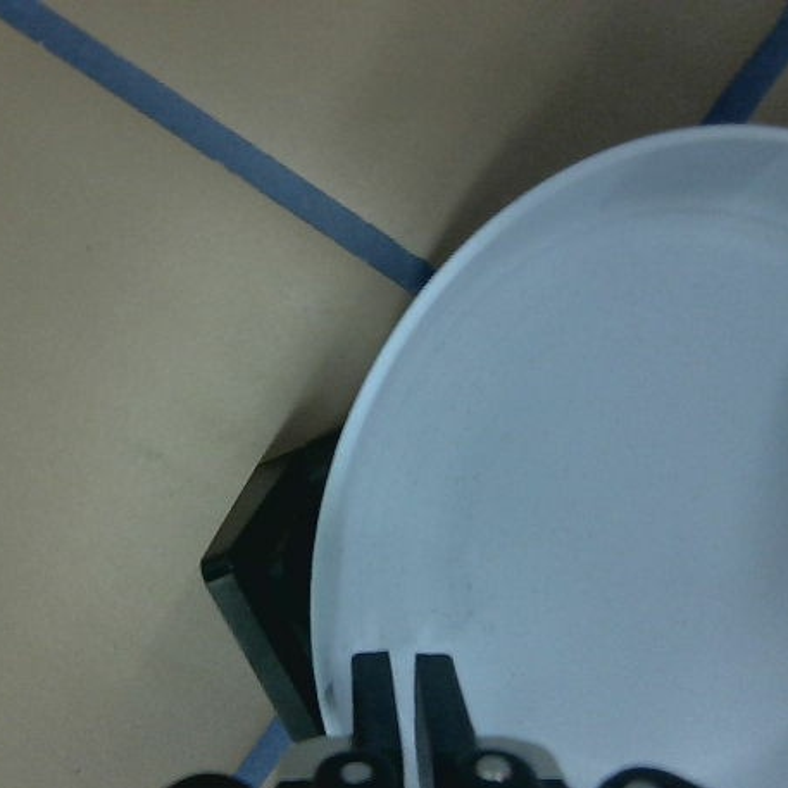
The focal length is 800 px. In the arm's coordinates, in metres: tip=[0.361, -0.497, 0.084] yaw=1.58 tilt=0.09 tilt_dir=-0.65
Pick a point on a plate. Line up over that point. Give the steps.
Plate: at (607, 481)
Going straight down, the gripper lands at: (399, 653)
Gap right in the picture ≈ 0.051 m
Gap up in the picture ≈ 0.034 m
Picture right, in the arm's axes = (cos(yaw), sin(yaw)) = (cos(1.58), sin(1.58)) = (-0.009, 1.000)
Picture up, in the arm's axes = (-sin(yaw), cos(yaw)) = (-1.000, -0.009)
Move = gap right · picture right + gap up · picture up = 0.051 · (-0.009, 1.000) + 0.034 · (-1.000, -0.009) = (-0.034, 0.051) m
New position = tip + move = (0.361, -0.497) + (-0.034, 0.051) = (0.327, -0.446) m
Distance to move = √((-0.034)² + 0.051²) = 0.061 m
Lined up before moving (within 0.02 m)? 0.061 ≥ 0.02, so no
